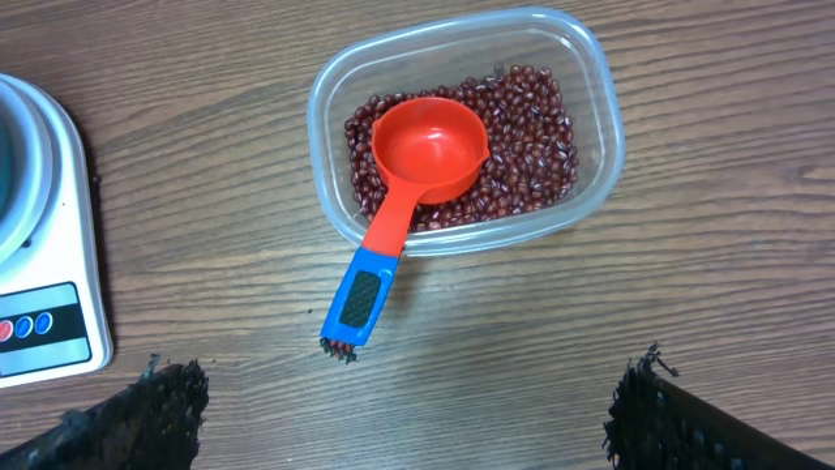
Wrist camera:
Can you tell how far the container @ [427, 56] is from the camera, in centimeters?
23.6

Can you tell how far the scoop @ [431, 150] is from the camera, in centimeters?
26.1

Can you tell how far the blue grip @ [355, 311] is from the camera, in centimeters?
19.4

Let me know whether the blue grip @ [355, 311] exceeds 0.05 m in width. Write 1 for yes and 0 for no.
0

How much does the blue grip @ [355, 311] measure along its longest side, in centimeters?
4.3

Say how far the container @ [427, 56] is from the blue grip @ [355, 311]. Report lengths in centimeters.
14.4

